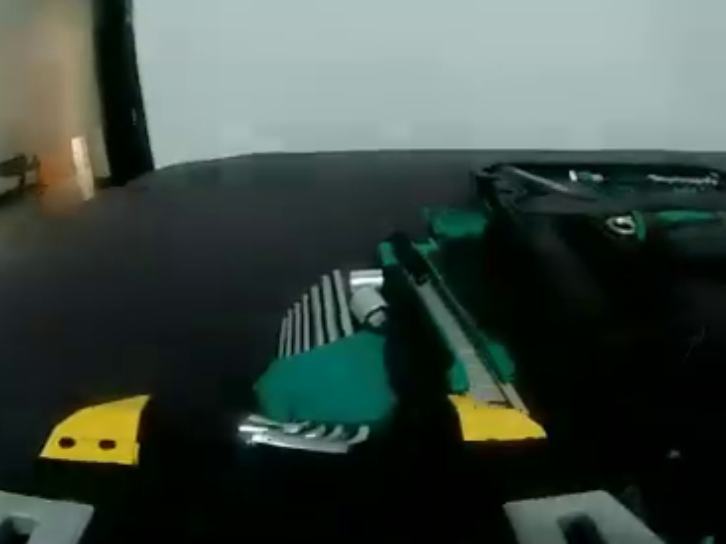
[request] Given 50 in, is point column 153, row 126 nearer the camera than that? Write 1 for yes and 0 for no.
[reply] 1
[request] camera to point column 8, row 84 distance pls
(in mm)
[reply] The depth is 352 mm.
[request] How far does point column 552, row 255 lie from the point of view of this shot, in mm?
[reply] The depth is 178 mm.
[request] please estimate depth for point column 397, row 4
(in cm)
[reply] The camera is 50.7 cm from point column 397, row 4.
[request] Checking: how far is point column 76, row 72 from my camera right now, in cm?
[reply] Point column 76, row 72 sits about 47.8 cm away.
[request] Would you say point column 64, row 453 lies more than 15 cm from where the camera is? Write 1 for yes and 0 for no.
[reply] 0
